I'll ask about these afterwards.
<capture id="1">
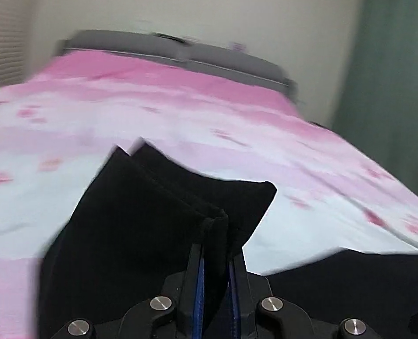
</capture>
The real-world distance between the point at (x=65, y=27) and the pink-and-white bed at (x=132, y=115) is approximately 184.8 centimeters.
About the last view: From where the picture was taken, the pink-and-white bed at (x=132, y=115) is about 73.7 centimeters away.
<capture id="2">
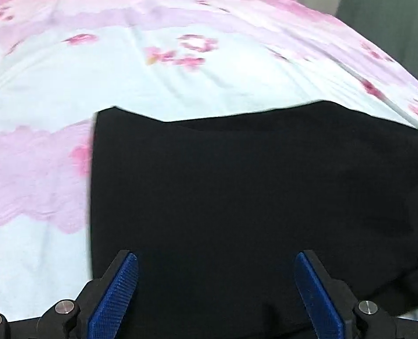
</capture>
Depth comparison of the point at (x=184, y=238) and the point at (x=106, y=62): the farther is the point at (x=106, y=62).
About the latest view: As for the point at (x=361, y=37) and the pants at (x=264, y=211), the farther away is the point at (x=361, y=37).
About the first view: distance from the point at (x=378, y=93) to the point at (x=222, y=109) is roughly 158.5 centimeters
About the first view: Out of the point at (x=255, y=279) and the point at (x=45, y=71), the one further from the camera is the point at (x=45, y=71).
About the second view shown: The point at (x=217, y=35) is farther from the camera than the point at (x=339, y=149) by 16.0 centimeters.
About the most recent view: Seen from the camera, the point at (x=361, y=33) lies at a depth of 173.7 centimeters.
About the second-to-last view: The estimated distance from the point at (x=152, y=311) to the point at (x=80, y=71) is 150.2 centimeters.
